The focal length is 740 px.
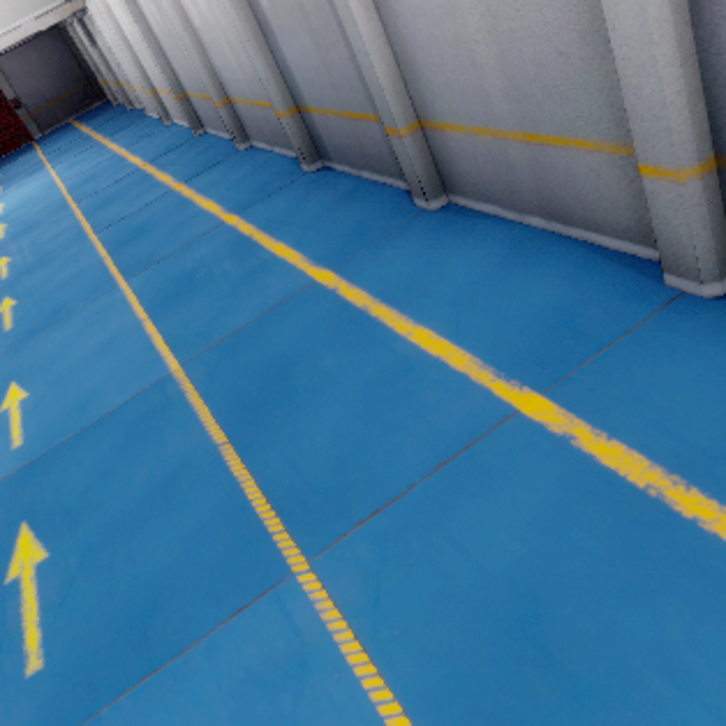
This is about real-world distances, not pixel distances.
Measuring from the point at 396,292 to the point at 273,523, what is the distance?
10.2 ft

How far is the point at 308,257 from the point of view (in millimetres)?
9513

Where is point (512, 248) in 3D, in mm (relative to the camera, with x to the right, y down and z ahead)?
(1504, -1162, 7530)

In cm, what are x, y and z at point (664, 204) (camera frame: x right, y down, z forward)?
(221, -116, 547)

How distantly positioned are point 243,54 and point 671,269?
369 inches

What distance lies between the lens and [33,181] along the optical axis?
80.9ft

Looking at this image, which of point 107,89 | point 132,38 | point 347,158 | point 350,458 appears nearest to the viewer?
point 350,458

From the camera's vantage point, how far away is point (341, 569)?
4.96 m

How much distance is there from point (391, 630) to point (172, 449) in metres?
3.43

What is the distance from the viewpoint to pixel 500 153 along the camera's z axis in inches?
293

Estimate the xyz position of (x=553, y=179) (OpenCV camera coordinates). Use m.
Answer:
(1.77, -1.71, 6.92)

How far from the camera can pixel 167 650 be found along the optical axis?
501 centimetres

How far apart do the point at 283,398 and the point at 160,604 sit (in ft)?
7.43

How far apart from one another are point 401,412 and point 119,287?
7222 mm

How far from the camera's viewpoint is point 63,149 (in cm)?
2813

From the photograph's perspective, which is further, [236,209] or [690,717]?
[236,209]

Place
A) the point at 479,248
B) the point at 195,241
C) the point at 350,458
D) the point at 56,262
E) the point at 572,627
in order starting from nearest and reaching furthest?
the point at 572,627, the point at 350,458, the point at 479,248, the point at 195,241, the point at 56,262

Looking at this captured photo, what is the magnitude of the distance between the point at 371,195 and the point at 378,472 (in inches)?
227

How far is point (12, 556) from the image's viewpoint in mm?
6726

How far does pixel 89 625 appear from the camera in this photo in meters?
5.54

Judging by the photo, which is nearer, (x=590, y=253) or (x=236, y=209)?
(x=590, y=253)

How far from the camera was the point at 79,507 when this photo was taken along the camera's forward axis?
693 cm

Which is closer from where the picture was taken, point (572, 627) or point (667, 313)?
point (572, 627)
